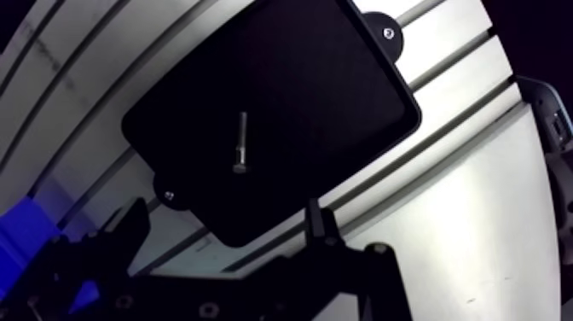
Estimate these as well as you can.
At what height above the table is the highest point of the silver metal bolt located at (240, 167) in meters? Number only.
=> 0.017
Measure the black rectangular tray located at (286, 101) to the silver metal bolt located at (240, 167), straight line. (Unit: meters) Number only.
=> 0.062
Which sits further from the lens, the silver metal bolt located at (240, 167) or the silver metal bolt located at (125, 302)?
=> silver metal bolt located at (240, 167)
